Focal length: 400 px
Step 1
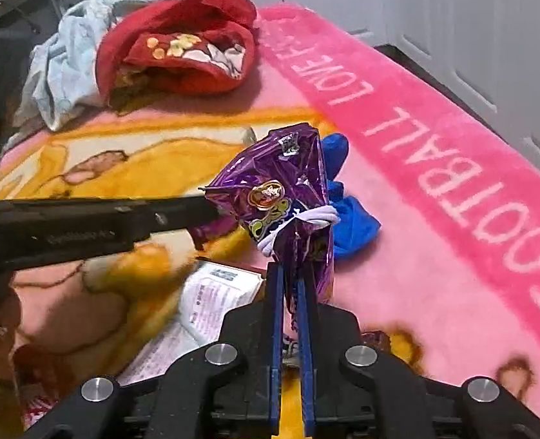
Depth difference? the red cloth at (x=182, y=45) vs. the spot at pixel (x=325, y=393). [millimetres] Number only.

312

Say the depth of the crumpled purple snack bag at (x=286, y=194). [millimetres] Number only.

142

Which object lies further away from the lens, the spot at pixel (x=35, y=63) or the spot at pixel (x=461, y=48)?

spot at pixel (x=461, y=48)

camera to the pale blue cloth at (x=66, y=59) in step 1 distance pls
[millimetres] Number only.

483

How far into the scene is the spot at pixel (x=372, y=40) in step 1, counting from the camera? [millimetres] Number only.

1492

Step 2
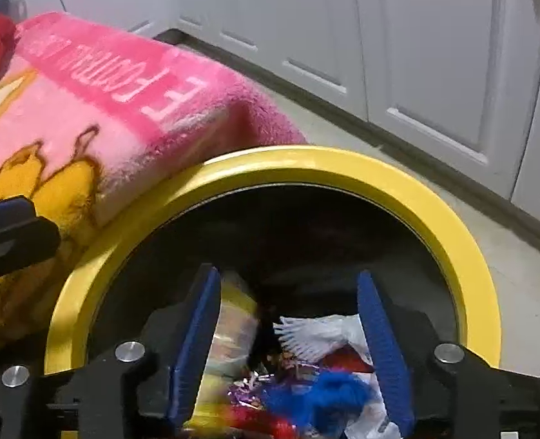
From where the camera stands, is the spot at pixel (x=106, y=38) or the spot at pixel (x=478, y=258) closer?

spot at pixel (x=478, y=258)

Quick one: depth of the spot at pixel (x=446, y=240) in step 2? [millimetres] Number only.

212

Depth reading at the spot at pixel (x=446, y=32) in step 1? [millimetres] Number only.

1045

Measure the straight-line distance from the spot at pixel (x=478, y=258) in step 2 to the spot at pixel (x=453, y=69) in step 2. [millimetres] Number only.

533

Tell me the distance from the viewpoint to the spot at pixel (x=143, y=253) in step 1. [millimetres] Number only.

289

